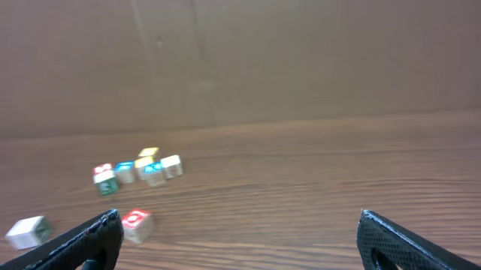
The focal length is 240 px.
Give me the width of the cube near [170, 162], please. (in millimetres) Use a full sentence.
The physical width of the cube near [170, 162] comes out to 32 mm.

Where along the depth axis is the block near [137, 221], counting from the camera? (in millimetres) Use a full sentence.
The estimated depth of the block near [137, 221] from the camera is 321 mm.

